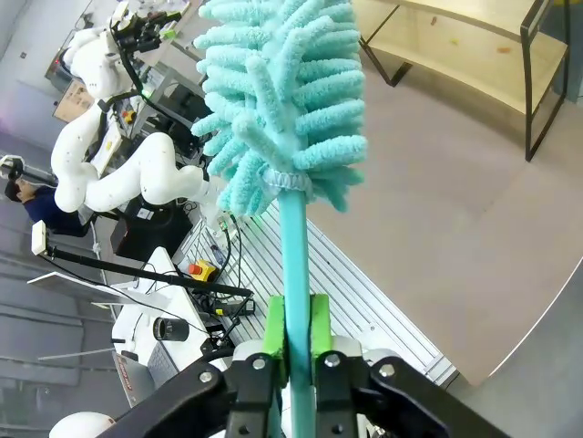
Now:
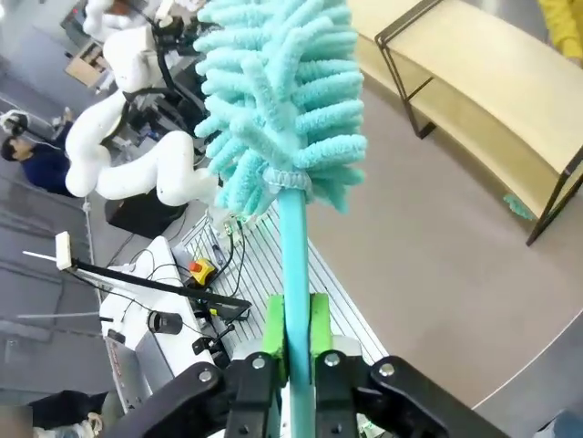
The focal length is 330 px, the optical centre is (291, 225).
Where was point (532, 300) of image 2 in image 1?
[547, 217]
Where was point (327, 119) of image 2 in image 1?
moved
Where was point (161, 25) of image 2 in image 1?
[120, 27]
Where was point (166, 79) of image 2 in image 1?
[133, 78]
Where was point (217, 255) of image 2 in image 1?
[216, 254]
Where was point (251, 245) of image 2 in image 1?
[248, 236]
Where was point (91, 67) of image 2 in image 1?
[78, 106]
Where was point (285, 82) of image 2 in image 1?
moved
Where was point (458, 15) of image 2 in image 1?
out of view
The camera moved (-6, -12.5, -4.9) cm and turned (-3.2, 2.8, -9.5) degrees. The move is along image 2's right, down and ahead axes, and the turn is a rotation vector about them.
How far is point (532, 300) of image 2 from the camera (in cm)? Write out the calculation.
Match in image 1: (547, 217)
Lens distortion: too large to triangulate
Estimated depth ~ 56.3 cm
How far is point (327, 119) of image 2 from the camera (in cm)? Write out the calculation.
Match in image 1: it moved, so can't triangulate
Estimated depth ~ 10.9 cm
